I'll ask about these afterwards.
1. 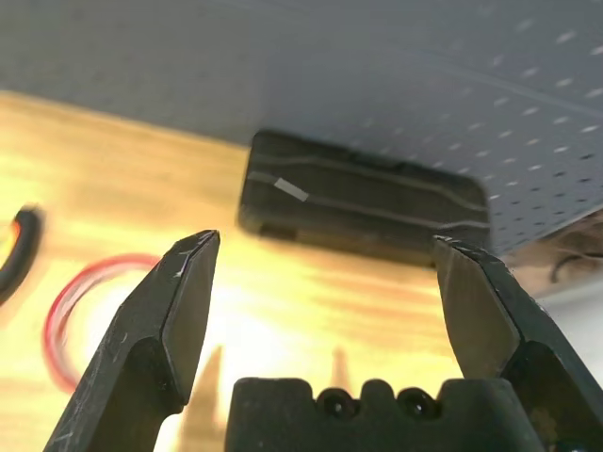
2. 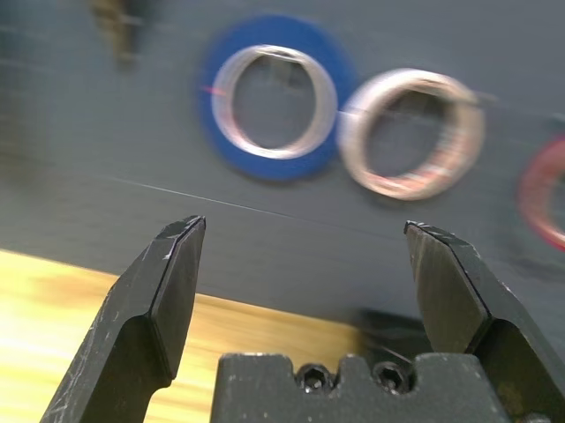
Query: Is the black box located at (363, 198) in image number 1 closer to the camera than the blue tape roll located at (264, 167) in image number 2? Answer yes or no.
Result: no
